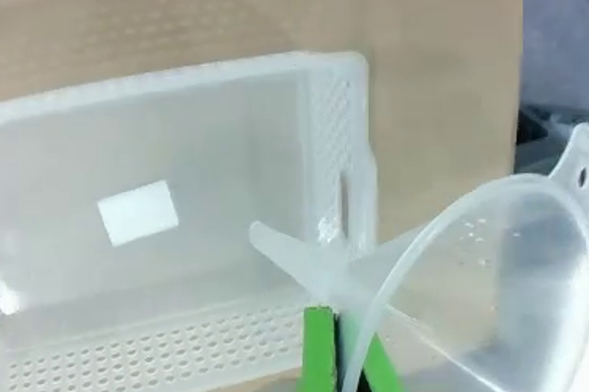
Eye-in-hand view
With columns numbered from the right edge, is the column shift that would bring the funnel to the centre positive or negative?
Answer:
Positive
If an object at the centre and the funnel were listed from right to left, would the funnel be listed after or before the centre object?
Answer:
Before
